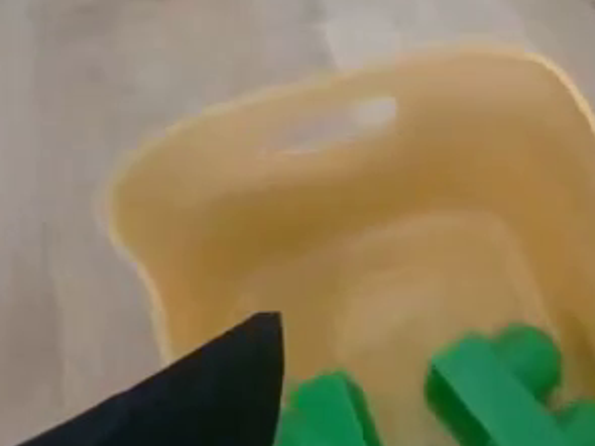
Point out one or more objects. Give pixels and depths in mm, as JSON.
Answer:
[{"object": "yellow-orange bin", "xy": [353, 122], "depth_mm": 208}, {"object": "green block", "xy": [519, 440], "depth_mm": 170}]

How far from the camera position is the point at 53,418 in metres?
0.24

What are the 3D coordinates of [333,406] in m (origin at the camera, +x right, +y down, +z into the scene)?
(0.011, 0.053, 0.189)

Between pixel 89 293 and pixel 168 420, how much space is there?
0.673 feet

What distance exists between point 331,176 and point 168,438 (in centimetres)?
16.1

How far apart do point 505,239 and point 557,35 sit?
11.7 centimetres

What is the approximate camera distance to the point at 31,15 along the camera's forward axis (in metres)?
0.36

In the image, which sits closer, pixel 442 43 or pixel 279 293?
pixel 279 293

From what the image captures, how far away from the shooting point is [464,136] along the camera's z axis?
0.703ft

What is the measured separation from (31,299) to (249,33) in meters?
0.16

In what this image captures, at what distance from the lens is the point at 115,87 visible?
12.60 inches

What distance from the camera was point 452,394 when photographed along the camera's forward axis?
0.18 metres

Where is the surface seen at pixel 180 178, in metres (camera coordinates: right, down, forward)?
(-0.034, -0.013, 0.202)

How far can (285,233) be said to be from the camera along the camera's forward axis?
239 mm

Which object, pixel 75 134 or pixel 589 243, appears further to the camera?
pixel 75 134

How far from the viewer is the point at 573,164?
0.18 meters

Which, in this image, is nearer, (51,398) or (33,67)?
(51,398)

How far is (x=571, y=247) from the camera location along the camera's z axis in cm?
19.9
